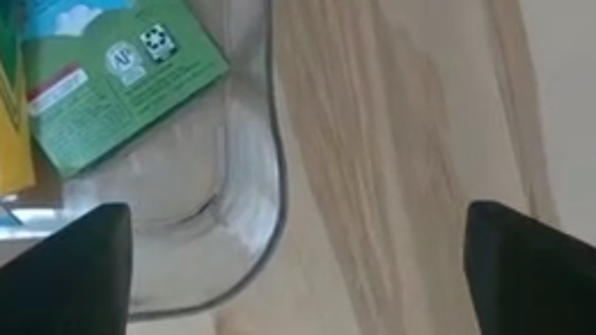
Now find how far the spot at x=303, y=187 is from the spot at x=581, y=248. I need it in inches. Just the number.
8.5

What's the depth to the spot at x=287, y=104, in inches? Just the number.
12.0

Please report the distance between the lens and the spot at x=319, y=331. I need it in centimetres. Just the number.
30.6

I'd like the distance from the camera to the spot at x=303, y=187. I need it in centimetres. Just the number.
30.5

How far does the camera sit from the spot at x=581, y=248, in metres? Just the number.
0.093

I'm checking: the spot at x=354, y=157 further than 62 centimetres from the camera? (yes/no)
No

